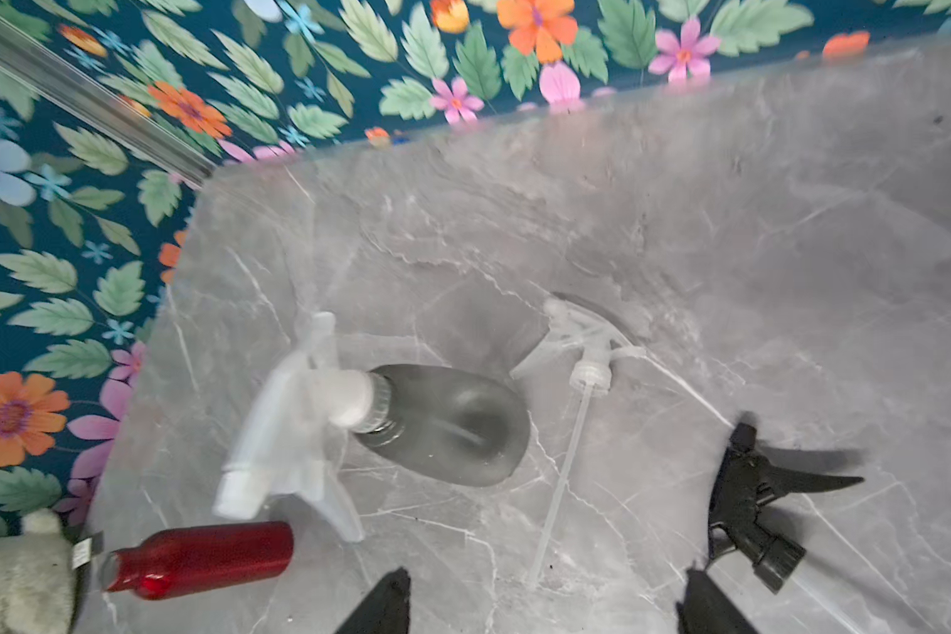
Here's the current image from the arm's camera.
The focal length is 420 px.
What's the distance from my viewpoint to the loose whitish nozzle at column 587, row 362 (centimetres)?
~33.0cm

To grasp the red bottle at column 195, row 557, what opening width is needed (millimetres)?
~51mm

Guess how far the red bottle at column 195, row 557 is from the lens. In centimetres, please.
~33.2cm

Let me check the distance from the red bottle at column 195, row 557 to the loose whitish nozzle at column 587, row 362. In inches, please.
~13.4in

